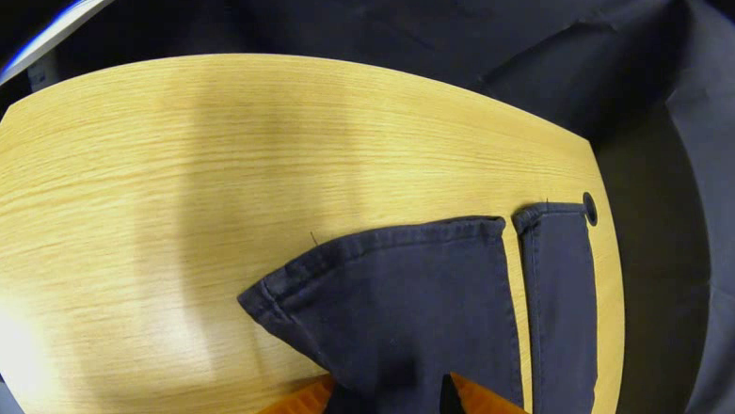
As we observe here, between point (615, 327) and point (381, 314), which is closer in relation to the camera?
point (381, 314)

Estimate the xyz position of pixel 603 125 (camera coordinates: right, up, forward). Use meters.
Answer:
(0.430, 0.205, 0.426)

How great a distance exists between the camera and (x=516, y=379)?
17.7 centimetres

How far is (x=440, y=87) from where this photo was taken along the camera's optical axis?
0.229 metres

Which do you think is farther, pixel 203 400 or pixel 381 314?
pixel 381 314

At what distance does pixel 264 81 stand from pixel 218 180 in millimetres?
71

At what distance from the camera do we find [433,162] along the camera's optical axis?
0.642 feet

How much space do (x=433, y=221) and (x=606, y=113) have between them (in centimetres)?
52.1

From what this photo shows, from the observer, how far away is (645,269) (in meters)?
0.354

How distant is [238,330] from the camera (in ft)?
0.357

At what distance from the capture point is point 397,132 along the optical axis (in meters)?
0.187

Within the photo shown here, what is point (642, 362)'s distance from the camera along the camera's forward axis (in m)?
0.319

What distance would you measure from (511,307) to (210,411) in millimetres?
209

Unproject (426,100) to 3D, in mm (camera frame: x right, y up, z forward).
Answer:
(42, 93, 213)

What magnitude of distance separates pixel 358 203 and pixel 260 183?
52 mm

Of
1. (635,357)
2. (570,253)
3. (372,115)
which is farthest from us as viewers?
(635,357)

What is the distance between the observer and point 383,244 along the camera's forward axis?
154mm
